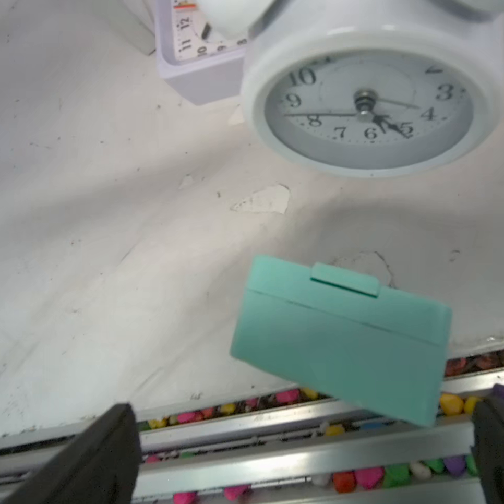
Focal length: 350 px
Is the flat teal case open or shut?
Shut
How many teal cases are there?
One
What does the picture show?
A white alarm clock and a flat teal case are on a worn white surface, with colourful pebbles between metal rails and dark gripper fingers at the bottom.
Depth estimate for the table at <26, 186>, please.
9.5 inches
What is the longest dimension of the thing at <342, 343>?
2.6 inches
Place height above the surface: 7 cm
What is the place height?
7 cm
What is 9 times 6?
Nine times six is 54.
